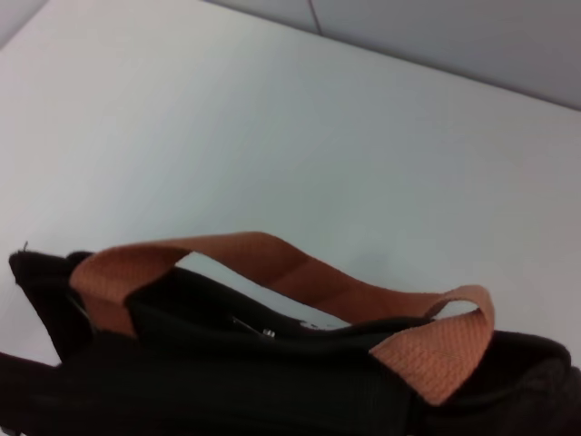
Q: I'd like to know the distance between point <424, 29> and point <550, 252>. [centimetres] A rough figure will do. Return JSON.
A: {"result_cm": 21}
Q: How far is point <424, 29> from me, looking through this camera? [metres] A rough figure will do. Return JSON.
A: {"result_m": 0.45}
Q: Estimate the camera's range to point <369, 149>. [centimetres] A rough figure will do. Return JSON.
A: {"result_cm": 46}
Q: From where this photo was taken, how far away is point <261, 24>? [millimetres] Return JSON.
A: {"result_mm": 573}
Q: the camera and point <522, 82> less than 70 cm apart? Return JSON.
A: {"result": true}
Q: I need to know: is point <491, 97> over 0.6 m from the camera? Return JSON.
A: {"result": false}
